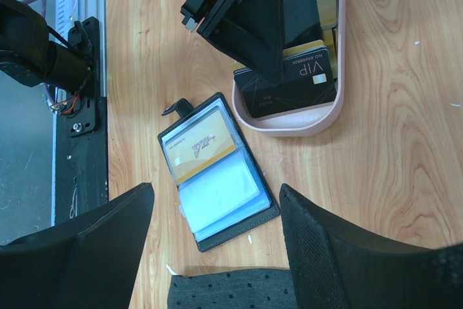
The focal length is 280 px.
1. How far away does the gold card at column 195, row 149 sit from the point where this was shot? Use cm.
approx. 32.5 cm
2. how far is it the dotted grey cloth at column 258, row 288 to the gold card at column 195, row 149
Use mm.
approx. 162 mm
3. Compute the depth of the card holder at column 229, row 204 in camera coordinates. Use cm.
approx. 28.5 cm
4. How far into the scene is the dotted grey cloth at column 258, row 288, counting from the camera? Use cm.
approx. 27.7 cm
